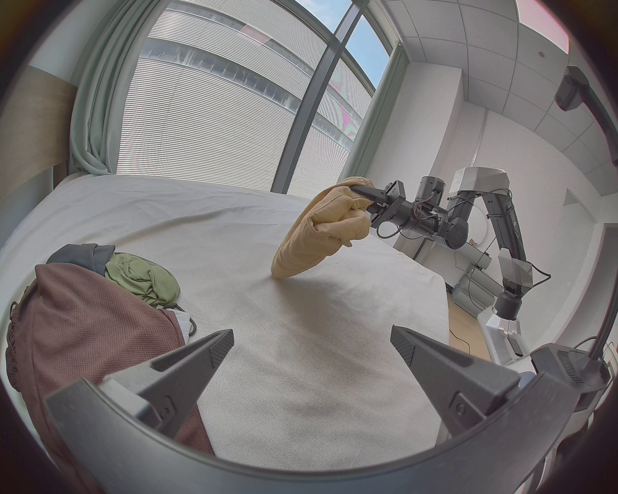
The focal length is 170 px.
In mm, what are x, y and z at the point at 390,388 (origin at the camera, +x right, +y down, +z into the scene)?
(142, 245, 215)

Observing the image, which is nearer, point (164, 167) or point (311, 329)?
point (311, 329)

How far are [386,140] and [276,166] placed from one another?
4.964 feet

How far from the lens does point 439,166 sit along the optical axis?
5.753 ft

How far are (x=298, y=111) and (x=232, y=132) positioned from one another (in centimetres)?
66.8

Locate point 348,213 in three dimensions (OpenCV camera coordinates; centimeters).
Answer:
(6.4, -5.3, 25.8)

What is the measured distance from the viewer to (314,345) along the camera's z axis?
26.5 cm

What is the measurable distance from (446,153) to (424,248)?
141.7cm

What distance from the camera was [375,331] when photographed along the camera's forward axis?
13.48 inches

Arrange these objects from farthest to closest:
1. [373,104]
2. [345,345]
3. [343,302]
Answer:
1. [373,104]
2. [343,302]
3. [345,345]

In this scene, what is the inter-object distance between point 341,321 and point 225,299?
24.0 centimetres

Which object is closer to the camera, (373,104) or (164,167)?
(164,167)

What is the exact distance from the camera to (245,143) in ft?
3.715

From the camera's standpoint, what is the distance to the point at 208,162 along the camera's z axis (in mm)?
1017

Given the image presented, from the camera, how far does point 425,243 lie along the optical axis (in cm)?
212.9

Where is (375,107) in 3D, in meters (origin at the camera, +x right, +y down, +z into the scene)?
(0.792, -1.659, 1.529)

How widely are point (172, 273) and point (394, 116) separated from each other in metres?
2.686

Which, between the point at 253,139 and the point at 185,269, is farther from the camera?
the point at 253,139

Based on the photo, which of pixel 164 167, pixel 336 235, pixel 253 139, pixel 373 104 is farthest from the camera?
pixel 373 104

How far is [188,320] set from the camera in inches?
8.14

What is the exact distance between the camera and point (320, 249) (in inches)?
10.44

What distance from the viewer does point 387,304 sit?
0.460 meters

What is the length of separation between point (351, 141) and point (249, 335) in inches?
84.21
